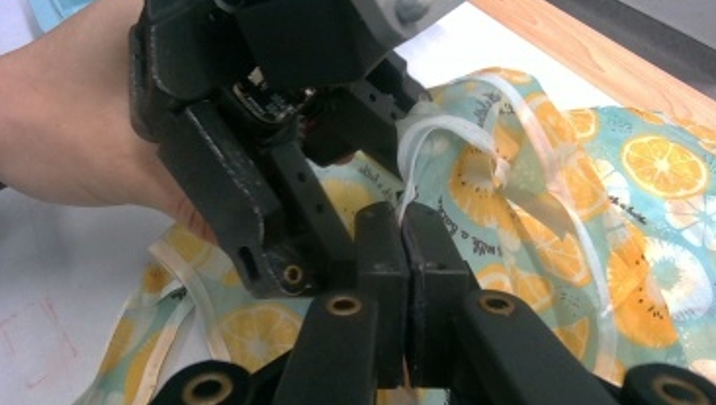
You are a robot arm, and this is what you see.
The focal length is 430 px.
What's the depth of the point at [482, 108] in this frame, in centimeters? 16.2 centimeters.
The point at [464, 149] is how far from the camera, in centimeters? 15.7 centimeters.
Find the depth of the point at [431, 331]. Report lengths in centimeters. 7.9 centimeters.
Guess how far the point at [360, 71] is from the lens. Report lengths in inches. 4.2 inches.
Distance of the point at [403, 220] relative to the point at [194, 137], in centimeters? 5.5 centimeters.
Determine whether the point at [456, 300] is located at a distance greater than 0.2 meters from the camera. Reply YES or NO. NO.
